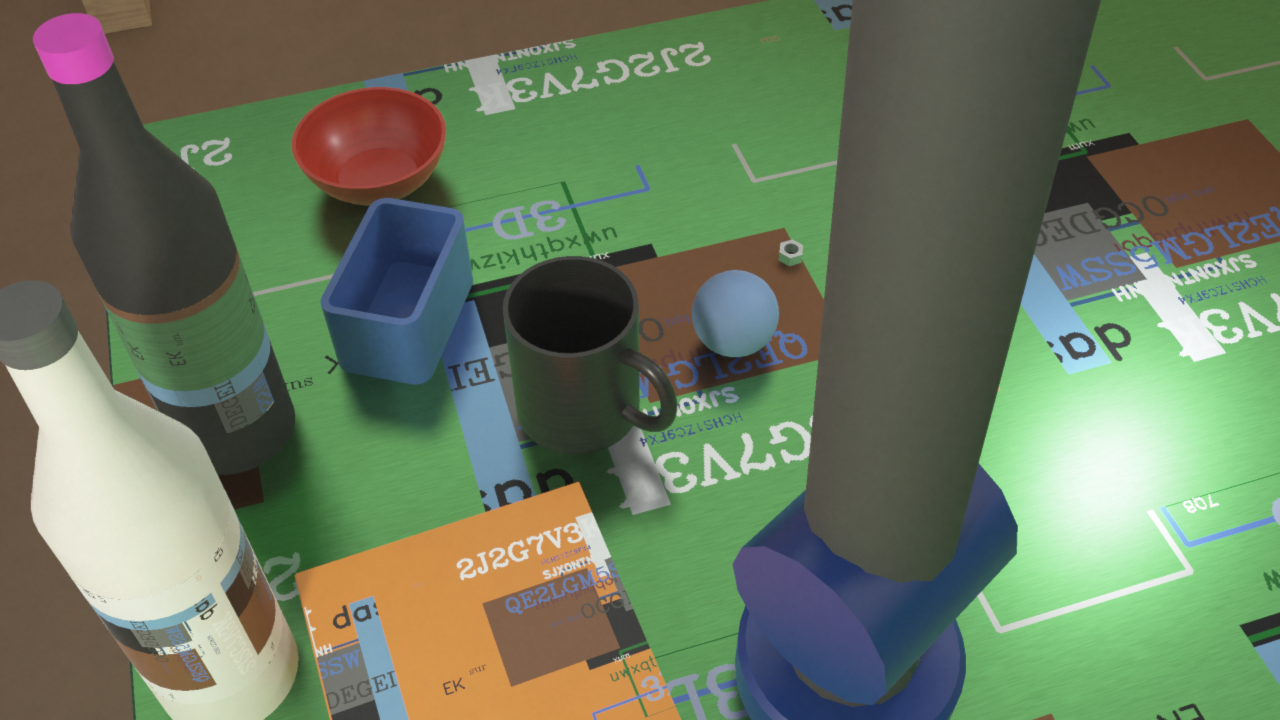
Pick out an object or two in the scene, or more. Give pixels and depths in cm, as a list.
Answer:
- mug (582,383): 73.9 cm
- ball (735,313): 80.1 cm

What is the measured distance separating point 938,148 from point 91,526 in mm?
376

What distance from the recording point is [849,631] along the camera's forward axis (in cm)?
55.5

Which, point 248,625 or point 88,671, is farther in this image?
point 88,671

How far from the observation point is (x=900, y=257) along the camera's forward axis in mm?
414

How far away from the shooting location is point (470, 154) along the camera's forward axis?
0.972 m

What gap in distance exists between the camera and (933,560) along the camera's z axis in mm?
549

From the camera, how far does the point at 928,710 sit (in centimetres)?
65.0

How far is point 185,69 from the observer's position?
7.058 feet

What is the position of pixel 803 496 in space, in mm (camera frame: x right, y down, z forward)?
(77, 64, 599)

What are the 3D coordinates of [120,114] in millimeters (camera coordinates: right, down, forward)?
(-247, -117, 604)

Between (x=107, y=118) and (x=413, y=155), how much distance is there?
37.3 cm

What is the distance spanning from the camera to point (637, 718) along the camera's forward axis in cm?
65.6

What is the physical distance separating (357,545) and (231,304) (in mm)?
162

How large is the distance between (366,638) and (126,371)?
0.284m

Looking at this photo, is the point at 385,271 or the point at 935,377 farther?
the point at 385,271

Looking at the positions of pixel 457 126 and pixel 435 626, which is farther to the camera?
pixel 457 126

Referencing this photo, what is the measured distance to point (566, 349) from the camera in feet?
2.733
